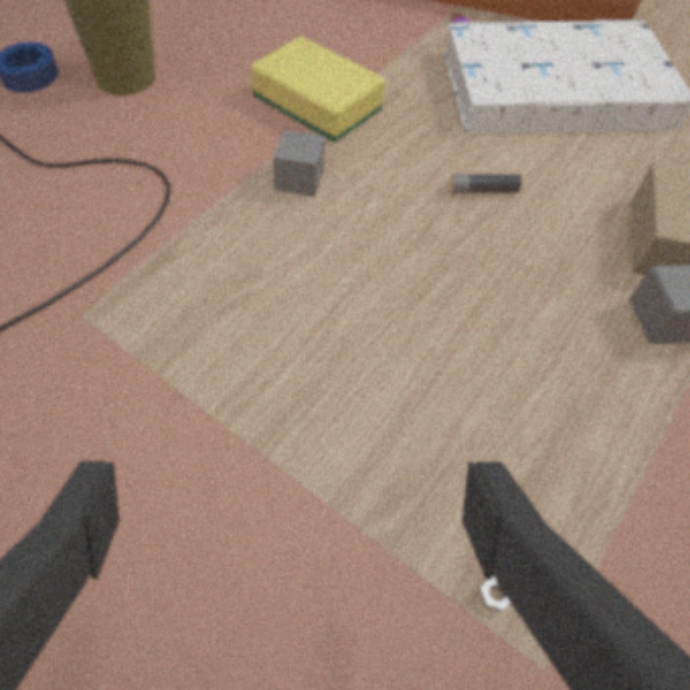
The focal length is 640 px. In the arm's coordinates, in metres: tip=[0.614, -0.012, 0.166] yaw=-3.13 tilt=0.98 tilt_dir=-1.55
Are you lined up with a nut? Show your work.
Nut: pixel (488, 599)
Where the gripper would land if lowered vertically: (292, 620)
Gap right in the picture ≈ 0.094 m
Gap up in the picture ≈ 0.007 m
Picture right, in the arm's axes = (cos(yaw), sin(yaw)) = (cos(-3.13), sin(-3.13)) = (-1.000, -0.012)
Picture up, in the arm's axes = (-sin(yaw), cos(yaw)) = (0.012, -1.000)
Move = gap right × picture right + gap up × picture up = 0.094 × (-1.000, -0.012) + 0.007 × (0.012, -1.000) = (-0.094, -0.008) m
Goal = tip + move = (0.614, -0.012) + (-0.094, -0.008) = (0.520, -0.020) m
Distance to move = √((-0.094)² + (-0.008)²) = 0.094 m
Lined up (within 0.02 m)? 0.094 ≥ 0.02, so no
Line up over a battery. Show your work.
Battery: pixel (484, 183)
Where the gripper would land if lowered vertically: (292, 620)
Gap right in the picture ≈ 0.144 m
Gap up in the picture ≈ 0.291 m
Picture right, in the arm's axes = (cos(yaw), sin(yaw)) = (cos(-3.13), sin(-3.13)) = (-1.000, -0.012)
Picture up, in the arm's axes = (-sin(yaw), cos(yaw)) = (0.012, -1.000)
Move = gap right × picture right + gap up × picture up = 0.144 × (-1.000, -0.012) + 0.291 × (0.012, -1.000) = (-0.141, -0.293) m
Goal = tip + move = (0.614, -0.012) + (-0.141, -0.293) = (0.473, -0.305) m
Distance to move = √((-0.141)² + (-0.293)²) = 0.325 m
Lined up to begin with (within 0.02 m)? 0.325 ≥ 0.02, so no
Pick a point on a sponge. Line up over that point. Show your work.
Sponge: pixel (318, 88)
Where the gripper would land if lowered vertically: (292, 620)
Gap right in the picture ≈ 0.025 m
Gap up in the picture ≈ 0.386 m
Picture right, in the arm's axes = (cos(yaw), sin(yaw)) = (cos(-3.13), sin(-3.13)) = (-1.000, -0.012)
Picture up, in the arm's axes = (-sin(yaw), cos(yaw)) = (0.012, -1.000)
Move = gap right × picture right + gap up × picture up = 0.025 × (-1.000, -0.012) + 0.386 × (0.012, -1.000) = (-0.020, -0.386) m
Goal = tip + move = (0.614, -0.012) + (-0.020, -0.386) = (0.594, -0.398) m
Distance to move = √((-0.020)² + (-0.386)²) = 0.387 m
Lined up to begin with (within 0.02 m)? 0.387 ≥ 0.02, so no
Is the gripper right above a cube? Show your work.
Cube: pixel (298, 162)
Where the gripper would land if lowered vertically: (292, 620)
Gap right in the picture ≈ 0.008 m
Gap up in the picture ≈ 0.295 m
Picture right, in the arm's axes = (cos(yaw), sin(yaw)) = (cos(-3.13), sin(-3.13)) = (-1.000, -0.012)
Picture up, in the arm's axes = (-sin(yaw), cos(yaw)) = (0.012, -1.000)
Move = gap right × picture right + gap up × picture up = 0.008 × (-1.000, -0.012) + 0.295 × (0.012, -1.000) = (-0.004, -0.295) m
Goal = tip + move = (0.614, -0.012) + (-0.004, -0.295) = (0.610, -0.307) m
Distance to move = √((-0.004)² + (-0.295)²) = 0.295 m
Lined up (within 0.02 m)? 0.295 ≥ 0.02, so no
